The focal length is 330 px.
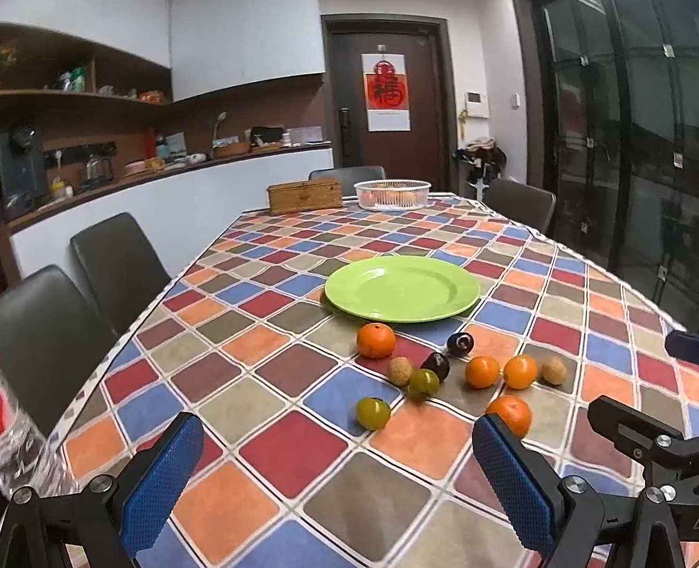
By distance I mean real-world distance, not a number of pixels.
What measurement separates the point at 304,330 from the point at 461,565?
0.31 meters

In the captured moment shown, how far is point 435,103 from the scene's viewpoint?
7.670 feet

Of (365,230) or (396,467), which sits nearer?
(396,467)

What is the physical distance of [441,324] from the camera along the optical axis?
15.39 inches

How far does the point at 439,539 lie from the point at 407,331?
249mm

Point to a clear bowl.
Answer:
(392,194)

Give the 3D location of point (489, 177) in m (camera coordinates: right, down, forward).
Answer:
(1.012, -0.793, 2.158)

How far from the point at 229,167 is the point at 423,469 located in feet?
7.06

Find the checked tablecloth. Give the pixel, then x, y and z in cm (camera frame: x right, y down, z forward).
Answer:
[288,493], at (-4.3, 14.7, 19.5)

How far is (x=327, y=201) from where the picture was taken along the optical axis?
112.0 centimetres

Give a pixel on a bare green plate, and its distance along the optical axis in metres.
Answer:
(402, 288), 0.481 metres

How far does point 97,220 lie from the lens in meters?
0.92

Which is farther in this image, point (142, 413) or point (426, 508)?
point (142, 413)

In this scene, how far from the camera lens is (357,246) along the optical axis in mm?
702

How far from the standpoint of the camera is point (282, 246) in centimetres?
74.7

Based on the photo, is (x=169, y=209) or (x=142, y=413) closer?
(x=142, y=413)

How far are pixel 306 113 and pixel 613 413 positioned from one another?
7.998 ft

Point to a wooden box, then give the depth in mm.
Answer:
(304,195), 1102 mm

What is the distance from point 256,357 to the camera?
35.2cm

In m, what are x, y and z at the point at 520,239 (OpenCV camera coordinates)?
(0.412, -0.116, 0.713)

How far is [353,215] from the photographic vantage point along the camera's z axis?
986 millimetres
